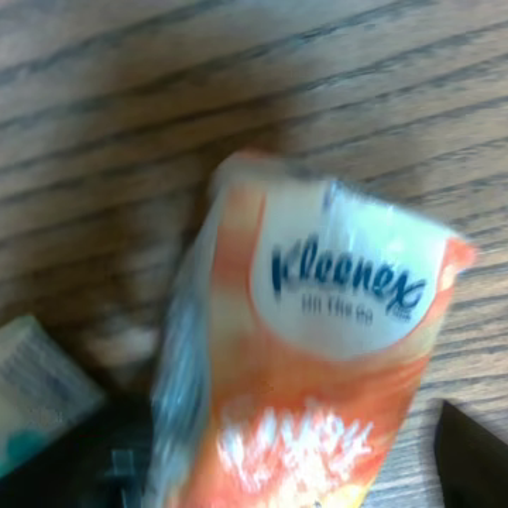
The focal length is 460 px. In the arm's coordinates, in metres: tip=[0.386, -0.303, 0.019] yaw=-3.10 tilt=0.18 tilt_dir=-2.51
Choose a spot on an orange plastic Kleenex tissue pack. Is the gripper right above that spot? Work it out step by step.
Orange plastic Kleenex tissue pack: pixel (315, 284)
Spot straight below the gripper: (282, 417)
Error right in the picture ≈ 0.004 m
Error up in the picture ≈ 0.034 m
Picture right, in the arm's axes = (cos(yaw), sin(yaw)) = (cos(-3.10), sin(-3.10)) = (-0.999, -0.042)
Picture up, in the arm's axes = (-sin(yaw), cos(yaw)) = (0.042, -0.999)
Move = error right · picture right + error up · picture up = 0.004 · (-0.999, -0.042) + 0.034 · (0.042, -0.999) = (-0.003, -0.034) m
Target = tip + move = (0.386, -0.303) + (-0.003, -0.034) = (0.383, -0.337) m
Length of the move = √((-0.003)² + (-0.034)²) = 0.034 m
Lined up (within 0.02 m)? 0.034 ≥ 0.02, so no
